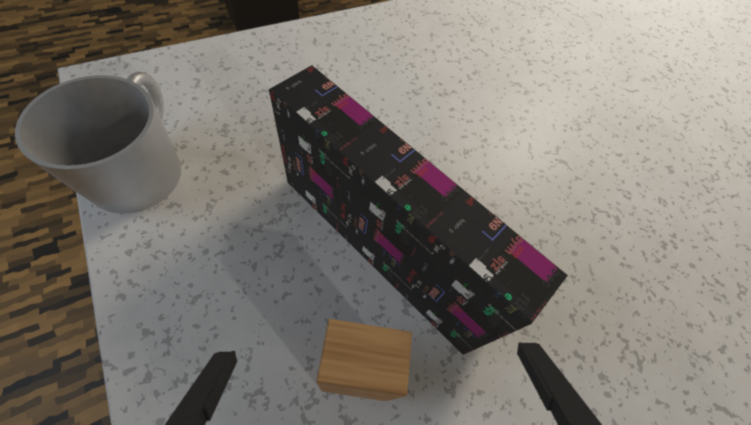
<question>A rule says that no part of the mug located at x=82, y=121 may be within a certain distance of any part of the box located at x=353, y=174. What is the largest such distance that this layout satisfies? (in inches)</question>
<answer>3.5 inches</answer>
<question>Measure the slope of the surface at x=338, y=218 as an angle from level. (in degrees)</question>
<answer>90 deg</answer>
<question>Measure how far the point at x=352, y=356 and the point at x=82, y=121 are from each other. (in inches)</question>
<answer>11.4 inches</answer>
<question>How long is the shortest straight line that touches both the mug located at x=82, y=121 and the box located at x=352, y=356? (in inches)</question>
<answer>7.1 inches</answer>
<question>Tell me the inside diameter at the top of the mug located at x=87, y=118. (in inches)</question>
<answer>3.2 inches</answer>
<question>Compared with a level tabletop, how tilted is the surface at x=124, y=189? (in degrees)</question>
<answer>86 deg</answer>
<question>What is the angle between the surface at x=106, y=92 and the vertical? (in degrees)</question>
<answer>4 deg</answer>
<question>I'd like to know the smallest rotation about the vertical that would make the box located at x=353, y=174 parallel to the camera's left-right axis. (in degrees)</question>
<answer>45 deg</answer>
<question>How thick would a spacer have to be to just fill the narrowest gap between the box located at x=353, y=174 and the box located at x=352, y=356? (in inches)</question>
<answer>1.5 inches</answer>
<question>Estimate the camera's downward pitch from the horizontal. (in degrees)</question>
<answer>61 deg</answer>
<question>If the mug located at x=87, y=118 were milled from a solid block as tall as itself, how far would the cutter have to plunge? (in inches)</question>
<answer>2.6 inches</answer>
